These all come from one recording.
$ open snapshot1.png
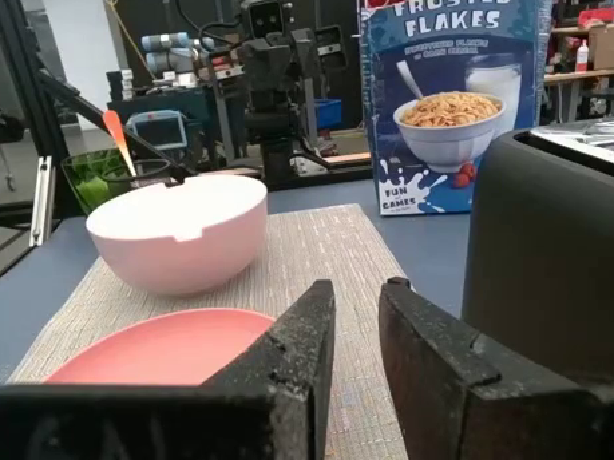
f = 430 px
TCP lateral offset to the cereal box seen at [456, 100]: Right by 5.9 inches
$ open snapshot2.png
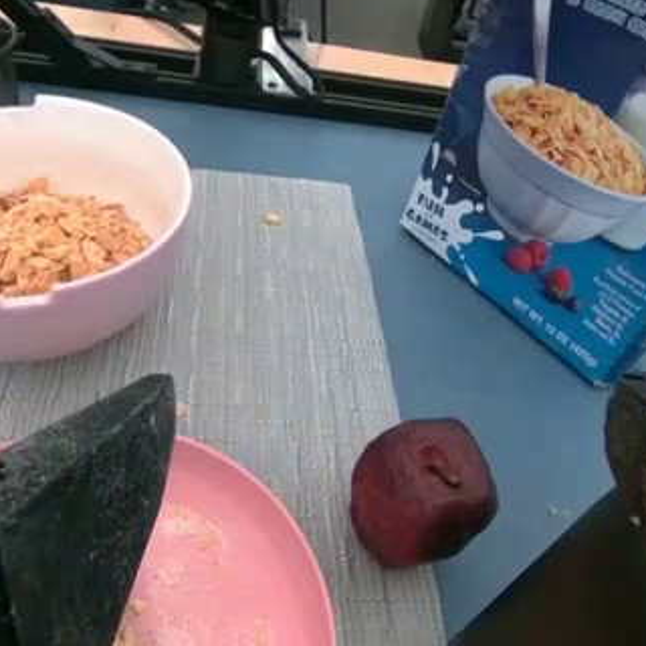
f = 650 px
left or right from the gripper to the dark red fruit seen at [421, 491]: Right
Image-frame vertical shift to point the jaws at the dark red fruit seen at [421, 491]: Down
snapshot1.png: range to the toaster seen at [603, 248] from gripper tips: 3.4 inches
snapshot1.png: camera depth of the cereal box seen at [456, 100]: 18.6 inches
